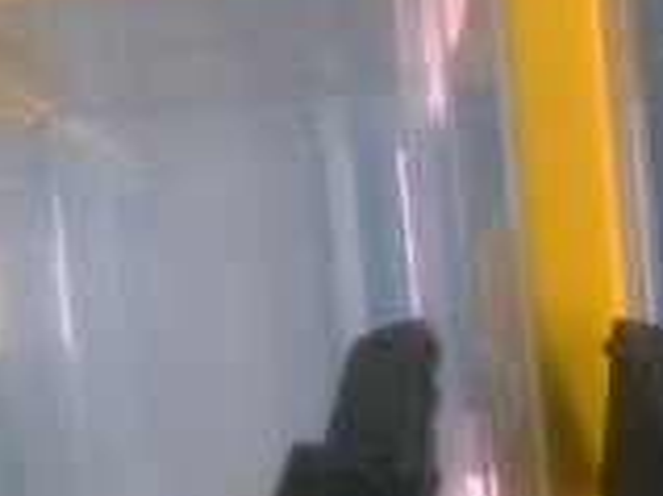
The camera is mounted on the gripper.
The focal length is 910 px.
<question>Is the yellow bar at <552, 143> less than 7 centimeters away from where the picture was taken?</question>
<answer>No</answer>
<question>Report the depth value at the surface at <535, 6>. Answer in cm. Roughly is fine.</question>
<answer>The camera is 11 centimeters from the surface at <535, 6>.</answer>
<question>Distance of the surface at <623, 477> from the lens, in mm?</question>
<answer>I'd say 82 millimeters.</answer>
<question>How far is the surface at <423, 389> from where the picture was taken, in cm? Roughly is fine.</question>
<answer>It's about 8 centimeters away.</answer>
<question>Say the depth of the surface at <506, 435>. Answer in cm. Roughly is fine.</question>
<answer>The surface at <506, 435> sits about 9 centimeters away.</answer>
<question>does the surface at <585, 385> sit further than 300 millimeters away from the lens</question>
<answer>No</answer>
